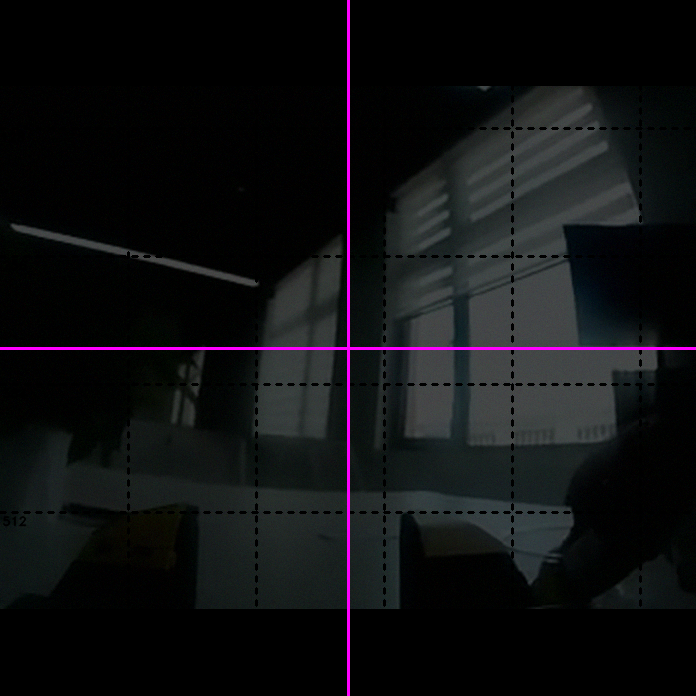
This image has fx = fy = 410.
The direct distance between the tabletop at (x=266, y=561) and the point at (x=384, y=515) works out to 1.6 feet.
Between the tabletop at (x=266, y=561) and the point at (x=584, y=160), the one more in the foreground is the tabletop at (x=266, y=561).
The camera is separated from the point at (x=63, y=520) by 1.3 feet.
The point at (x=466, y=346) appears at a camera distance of 7.0 feet.
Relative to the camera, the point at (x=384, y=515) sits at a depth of 2.9 feet.
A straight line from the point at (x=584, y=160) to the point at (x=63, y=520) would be 7.0 feet long.
